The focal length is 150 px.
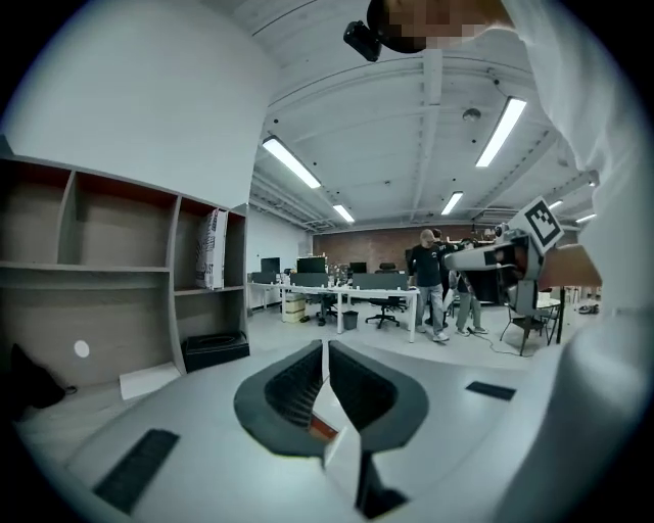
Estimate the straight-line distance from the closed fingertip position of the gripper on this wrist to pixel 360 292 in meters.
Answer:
2.329

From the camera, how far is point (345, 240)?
5365 millimetres

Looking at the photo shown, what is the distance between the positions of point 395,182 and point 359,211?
1773 millimetres

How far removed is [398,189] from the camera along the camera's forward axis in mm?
3159

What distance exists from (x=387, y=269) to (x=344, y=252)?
7.411 ft

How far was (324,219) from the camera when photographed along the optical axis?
15.926 feet

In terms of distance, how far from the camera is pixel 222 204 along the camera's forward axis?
575 millimetres

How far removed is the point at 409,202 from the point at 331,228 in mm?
2733

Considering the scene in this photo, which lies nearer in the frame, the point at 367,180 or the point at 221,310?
the point at 221,310

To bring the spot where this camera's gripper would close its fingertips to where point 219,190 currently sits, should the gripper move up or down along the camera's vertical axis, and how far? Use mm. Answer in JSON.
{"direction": "up", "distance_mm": 372}

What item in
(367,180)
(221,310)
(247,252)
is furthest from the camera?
(247,252)

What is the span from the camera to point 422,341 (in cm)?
193.6

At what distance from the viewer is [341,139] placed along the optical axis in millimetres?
1884

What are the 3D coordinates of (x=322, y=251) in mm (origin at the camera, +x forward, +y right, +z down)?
(5619, -133, -430)

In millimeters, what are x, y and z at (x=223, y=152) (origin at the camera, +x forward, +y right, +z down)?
(544, -474, -513)

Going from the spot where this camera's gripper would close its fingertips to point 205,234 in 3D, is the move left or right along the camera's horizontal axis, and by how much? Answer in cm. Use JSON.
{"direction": "left", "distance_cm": 41.4}

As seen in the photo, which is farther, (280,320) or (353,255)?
(353,255)

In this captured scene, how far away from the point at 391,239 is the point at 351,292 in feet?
10.641

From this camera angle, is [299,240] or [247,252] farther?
[299,240]

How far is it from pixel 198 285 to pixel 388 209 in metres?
4.817

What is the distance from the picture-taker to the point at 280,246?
4.802 metres

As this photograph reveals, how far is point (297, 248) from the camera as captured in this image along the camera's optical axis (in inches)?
220.94

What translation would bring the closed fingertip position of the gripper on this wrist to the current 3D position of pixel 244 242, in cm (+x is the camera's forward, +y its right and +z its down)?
(43.7, -31.8, -13.3)

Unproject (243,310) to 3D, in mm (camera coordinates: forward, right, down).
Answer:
(542, -317, 180)

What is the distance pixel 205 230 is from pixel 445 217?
5.834m

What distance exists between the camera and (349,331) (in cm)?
260.2

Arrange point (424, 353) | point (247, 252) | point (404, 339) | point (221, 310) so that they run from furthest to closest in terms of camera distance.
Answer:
point (247, 252) > point (404, 339) > point (424, 353) > point (221, 310)
